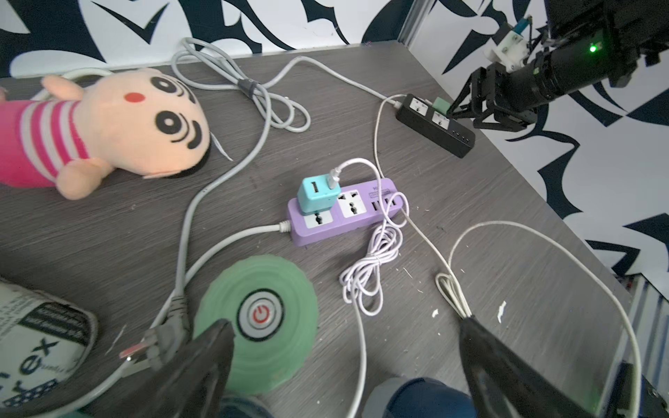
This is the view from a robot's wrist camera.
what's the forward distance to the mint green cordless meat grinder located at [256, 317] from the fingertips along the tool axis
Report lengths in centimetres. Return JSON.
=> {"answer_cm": 3.7}
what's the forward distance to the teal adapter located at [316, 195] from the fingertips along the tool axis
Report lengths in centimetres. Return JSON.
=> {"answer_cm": 15.9}
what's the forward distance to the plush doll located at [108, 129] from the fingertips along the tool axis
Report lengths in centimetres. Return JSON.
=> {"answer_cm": 14.7}
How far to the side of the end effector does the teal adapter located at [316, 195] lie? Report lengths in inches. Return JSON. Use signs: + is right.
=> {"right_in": -1.0}
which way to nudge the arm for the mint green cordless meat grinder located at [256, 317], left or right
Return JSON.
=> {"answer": "left"}
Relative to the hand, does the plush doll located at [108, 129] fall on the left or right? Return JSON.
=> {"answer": "left"}
